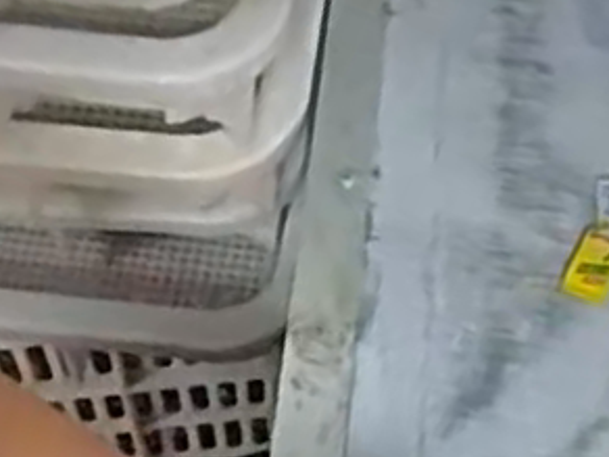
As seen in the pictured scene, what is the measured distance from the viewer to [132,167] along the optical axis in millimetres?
528

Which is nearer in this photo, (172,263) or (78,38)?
(78,38)

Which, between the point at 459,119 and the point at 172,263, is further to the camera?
the point at 172,263

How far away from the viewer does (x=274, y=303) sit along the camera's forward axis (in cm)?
61.0

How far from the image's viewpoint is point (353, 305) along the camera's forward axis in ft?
1.61

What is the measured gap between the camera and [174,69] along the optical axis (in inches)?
18.92

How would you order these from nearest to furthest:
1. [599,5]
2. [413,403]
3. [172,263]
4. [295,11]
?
1. [413,403]
2. [295,11]
3. [599,5]
4. [172,263]

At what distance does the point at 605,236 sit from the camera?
0.50 meters

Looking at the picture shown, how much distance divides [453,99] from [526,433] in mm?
152

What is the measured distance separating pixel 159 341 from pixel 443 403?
0.17m

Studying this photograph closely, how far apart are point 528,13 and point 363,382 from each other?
0.641ft

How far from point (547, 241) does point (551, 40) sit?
0.11 meters

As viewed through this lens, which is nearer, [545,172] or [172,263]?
[545,172]

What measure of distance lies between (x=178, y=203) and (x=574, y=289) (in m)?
0.18

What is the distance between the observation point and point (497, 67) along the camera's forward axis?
1.836 ft

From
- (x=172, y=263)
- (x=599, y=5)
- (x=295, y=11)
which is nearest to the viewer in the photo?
(x=295, y=11)

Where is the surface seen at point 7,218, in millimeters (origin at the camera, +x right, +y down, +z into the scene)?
(-135, -5, 606)

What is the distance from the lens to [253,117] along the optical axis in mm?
523

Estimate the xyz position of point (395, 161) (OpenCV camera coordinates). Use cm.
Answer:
(3.6, -2.6, 52.9)

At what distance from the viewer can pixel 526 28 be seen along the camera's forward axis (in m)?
0.57

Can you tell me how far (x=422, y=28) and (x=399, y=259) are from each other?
12.4 centimetres

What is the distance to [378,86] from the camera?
55.4cm

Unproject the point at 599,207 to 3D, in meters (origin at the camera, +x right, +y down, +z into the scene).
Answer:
(0.112, -0.008, 0.511)
